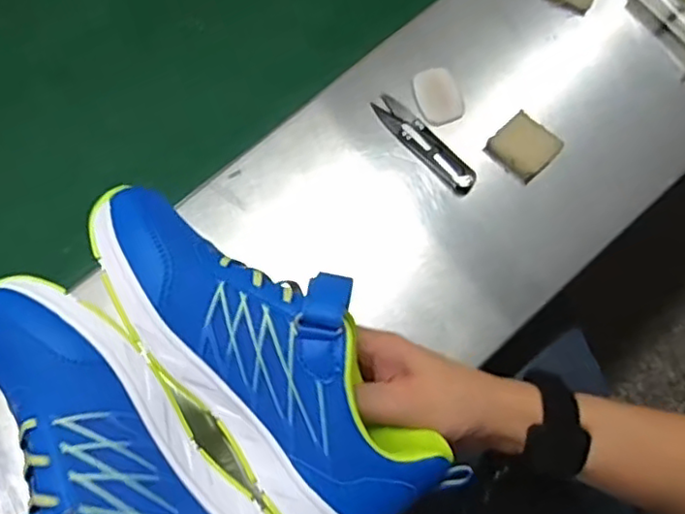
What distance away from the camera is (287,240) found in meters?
0.484

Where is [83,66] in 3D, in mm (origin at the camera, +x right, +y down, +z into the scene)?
(-239, -174, 572)

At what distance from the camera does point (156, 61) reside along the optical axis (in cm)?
58.1

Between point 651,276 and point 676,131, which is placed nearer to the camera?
point 676,131

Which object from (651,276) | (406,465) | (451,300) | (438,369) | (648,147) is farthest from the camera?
(651,276)

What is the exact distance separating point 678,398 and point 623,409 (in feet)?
3.347

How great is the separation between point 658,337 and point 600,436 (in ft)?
3.270

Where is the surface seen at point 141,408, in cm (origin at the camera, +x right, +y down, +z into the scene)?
(-10.2, 7.7, 30.9)

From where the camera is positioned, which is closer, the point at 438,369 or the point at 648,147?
the point at 438,369

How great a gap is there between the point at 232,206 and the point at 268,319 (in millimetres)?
192

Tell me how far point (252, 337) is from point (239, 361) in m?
0.014

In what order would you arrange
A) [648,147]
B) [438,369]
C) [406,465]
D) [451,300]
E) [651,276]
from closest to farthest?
[406,465] → [438,369] → [451,300] → [648,147] → [651,276]

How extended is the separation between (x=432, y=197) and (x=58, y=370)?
1.018 feet

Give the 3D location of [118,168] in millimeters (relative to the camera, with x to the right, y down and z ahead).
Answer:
(-206, -80, 567)

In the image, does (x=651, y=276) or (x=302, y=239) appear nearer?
(x=302, y=239)

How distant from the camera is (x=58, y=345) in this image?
300 mm

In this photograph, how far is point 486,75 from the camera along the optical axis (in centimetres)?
55.2

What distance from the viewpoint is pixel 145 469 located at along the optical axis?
287 mm

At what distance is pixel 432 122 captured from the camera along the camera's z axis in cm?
52.9

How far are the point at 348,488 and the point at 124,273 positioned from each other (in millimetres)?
156

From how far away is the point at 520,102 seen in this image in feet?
1.791

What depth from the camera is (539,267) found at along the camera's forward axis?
502 millimetres

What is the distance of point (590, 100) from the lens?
1.819 ft
